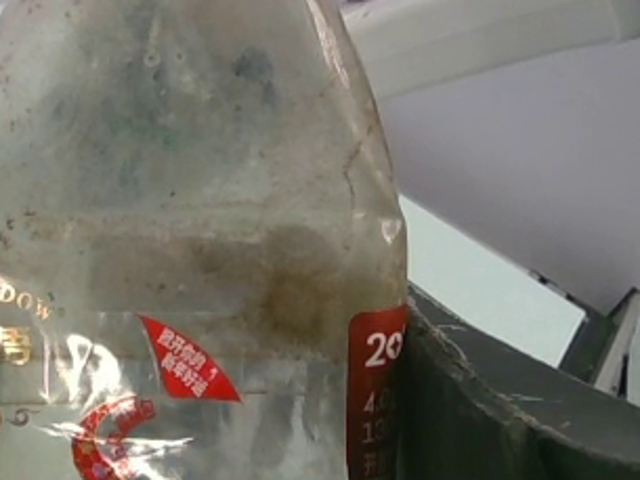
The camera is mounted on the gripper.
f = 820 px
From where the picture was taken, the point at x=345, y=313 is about 105 millimetres away.
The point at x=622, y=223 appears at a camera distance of 867 millimetres.
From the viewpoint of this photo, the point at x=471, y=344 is 107 millimetres away.
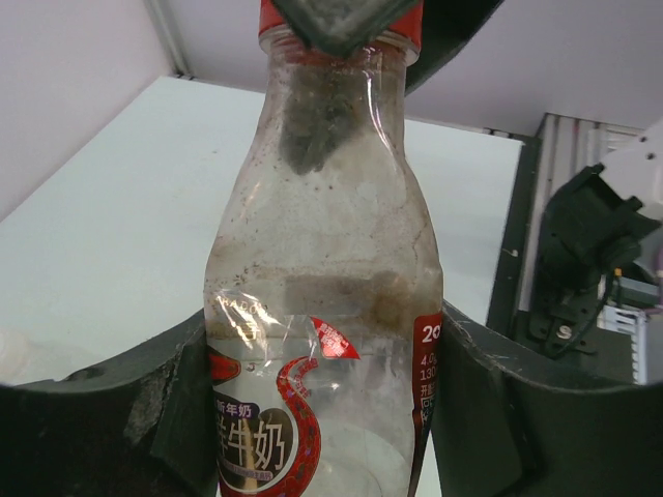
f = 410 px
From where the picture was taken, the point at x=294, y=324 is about 101 millimetres away.
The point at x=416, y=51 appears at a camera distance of 111 millimetres.
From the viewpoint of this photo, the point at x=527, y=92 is 645 millimetres away.
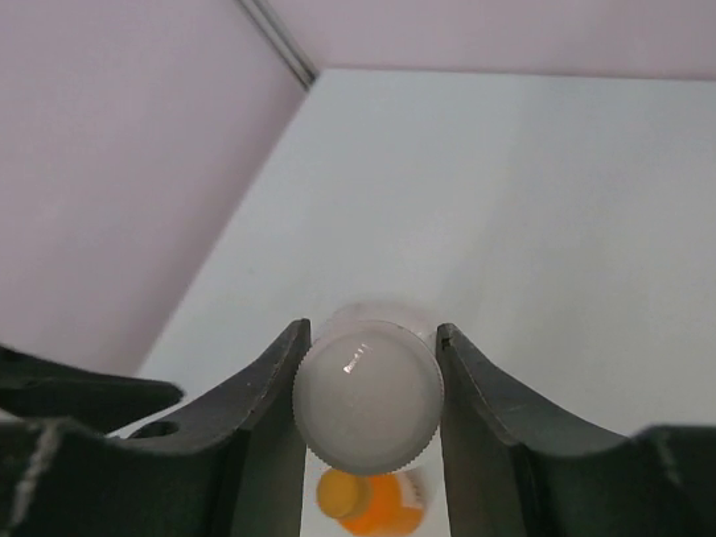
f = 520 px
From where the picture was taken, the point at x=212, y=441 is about 67 millimetres away.
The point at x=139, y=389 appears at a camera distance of 268 millimetres.
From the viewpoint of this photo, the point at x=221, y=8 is 789 millimetres away.
